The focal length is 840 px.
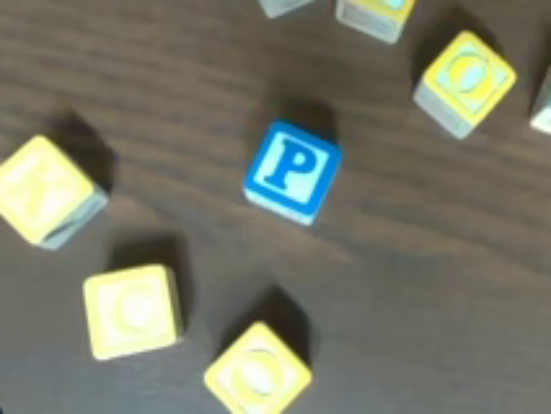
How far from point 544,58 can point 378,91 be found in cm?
7.8

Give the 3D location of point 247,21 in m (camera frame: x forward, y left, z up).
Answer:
(0.369, 0.012, 0.081)

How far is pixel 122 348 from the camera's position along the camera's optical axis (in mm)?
321

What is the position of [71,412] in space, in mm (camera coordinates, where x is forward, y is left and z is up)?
(350, 78, -80)

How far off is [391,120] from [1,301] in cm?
17.4

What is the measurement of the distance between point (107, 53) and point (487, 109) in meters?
0.162

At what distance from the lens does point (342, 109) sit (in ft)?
1.192

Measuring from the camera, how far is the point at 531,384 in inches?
13.66

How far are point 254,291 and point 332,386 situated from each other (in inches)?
1.98

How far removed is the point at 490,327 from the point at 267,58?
0.491 ft

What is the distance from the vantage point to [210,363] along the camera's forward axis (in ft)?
1.152

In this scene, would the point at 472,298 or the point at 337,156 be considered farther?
the point at 472,298

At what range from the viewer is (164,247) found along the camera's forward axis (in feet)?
1.172

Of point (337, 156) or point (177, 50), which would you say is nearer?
point (337, 156)

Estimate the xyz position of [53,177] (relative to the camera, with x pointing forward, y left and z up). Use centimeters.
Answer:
(33.1, 8.1, 1.2)

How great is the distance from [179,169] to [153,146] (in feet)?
0.048

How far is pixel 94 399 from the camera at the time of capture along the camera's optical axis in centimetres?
35.0

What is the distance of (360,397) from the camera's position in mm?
348

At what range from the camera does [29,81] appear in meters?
0.367

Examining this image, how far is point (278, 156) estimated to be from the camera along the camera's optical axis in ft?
1.085
